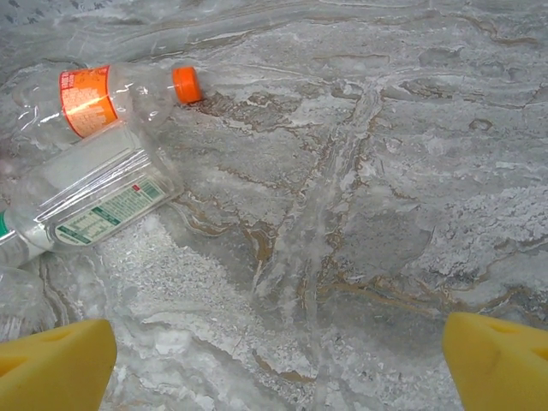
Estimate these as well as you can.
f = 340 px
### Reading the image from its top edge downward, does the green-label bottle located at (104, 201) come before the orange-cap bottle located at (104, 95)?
No

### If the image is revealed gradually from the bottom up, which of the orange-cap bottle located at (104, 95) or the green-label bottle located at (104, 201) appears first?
The green-label bottle

